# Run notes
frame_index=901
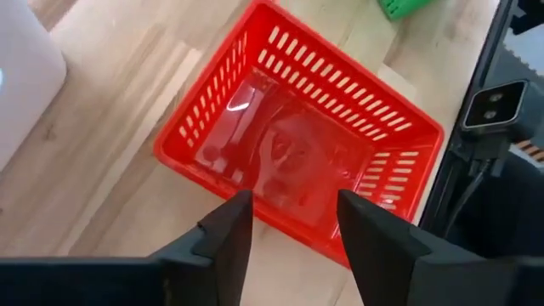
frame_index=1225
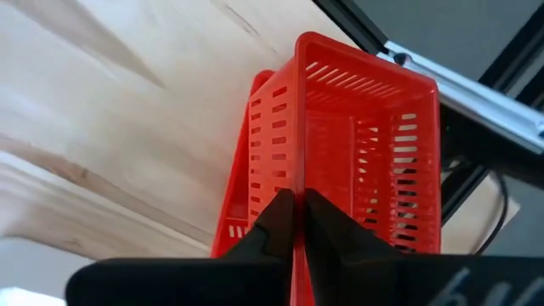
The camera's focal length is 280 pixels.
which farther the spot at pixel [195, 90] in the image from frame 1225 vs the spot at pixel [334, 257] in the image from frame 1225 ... The spot at pixel [195, 90] in the image from frame 1225
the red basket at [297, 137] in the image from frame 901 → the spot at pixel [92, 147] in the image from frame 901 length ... 15.0 centimeters
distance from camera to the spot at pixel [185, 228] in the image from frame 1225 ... 26.8 centimeters
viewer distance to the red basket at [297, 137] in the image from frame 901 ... 22.5 centimeters
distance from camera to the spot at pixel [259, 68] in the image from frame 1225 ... 23.8 centimeters
